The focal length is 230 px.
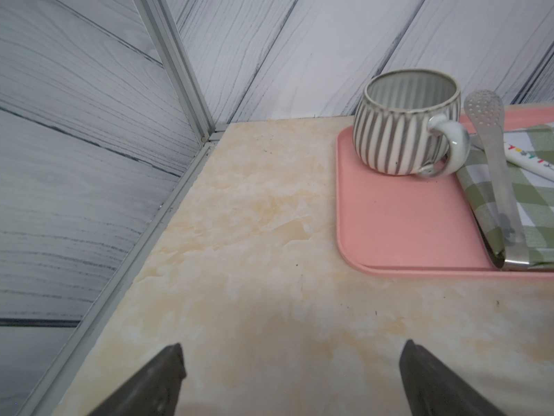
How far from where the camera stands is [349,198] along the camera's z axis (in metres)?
0.247

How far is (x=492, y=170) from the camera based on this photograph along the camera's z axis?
0.192 m

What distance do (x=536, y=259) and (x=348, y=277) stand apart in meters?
0.129

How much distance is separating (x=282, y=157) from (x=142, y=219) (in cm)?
21.7

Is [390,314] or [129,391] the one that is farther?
[390,314]

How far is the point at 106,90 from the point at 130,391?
0.349 m

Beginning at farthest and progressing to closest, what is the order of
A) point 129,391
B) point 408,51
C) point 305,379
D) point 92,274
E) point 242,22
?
1. point 242,22
2. point 408,51
3. point 92,274
4. point 305,379
5. point 129,391

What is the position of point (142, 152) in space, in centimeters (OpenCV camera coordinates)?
(-19.8, -7.5, 35.6)

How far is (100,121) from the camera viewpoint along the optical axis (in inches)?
11.87

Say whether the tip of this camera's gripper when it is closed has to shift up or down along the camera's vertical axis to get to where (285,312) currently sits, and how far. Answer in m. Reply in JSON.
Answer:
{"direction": "down", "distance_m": 0.023}

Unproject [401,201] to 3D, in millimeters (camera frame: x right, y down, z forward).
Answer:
(126, -6, 229)

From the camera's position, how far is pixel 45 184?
252 mm

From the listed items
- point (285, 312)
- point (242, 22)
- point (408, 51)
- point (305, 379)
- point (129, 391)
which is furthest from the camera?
point (242, 22)

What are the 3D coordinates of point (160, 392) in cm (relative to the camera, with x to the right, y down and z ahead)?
(-3.8, 5.7, 7.5)

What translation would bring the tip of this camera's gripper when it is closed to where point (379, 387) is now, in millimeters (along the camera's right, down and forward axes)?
(61, 51, 48)

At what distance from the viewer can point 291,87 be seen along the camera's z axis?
39.1 centimetres

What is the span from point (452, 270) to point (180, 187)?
317 millimetres

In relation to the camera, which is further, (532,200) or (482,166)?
(482,166)

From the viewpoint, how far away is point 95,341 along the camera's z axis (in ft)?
0.660

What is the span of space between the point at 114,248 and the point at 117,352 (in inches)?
6.11

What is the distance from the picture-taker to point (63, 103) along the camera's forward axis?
266mm

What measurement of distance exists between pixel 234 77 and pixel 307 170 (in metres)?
0.221

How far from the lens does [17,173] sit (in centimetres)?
23.3

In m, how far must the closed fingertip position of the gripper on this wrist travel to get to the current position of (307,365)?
0.080

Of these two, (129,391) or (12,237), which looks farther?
(12,237)

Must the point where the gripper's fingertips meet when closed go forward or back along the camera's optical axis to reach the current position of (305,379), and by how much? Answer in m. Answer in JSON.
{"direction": "forward", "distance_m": 0.058}

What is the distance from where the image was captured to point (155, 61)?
1.197ft
